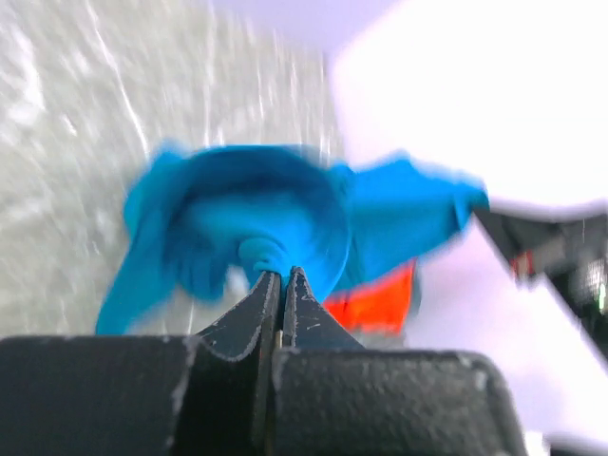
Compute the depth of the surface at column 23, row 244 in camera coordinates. 0.401m, roughly.
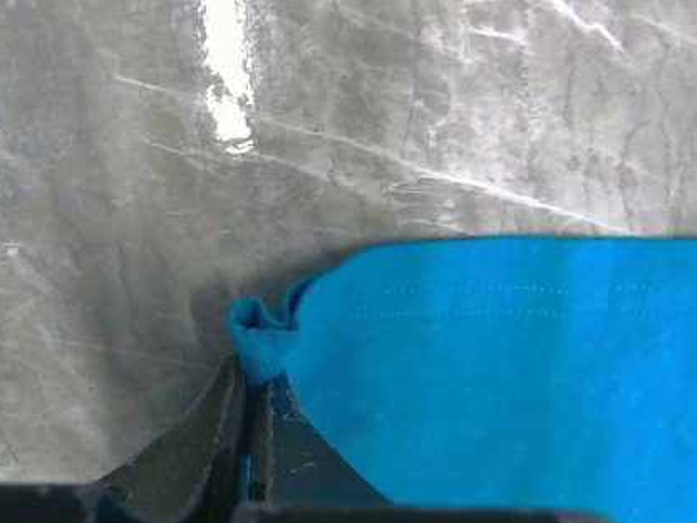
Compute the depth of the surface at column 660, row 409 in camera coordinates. 0.210m, roughly.
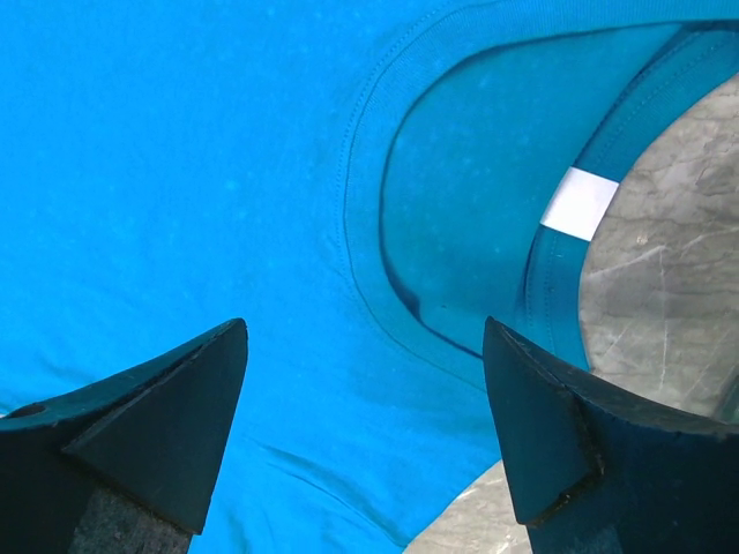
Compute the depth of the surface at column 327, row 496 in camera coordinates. 0.262m, roughly.
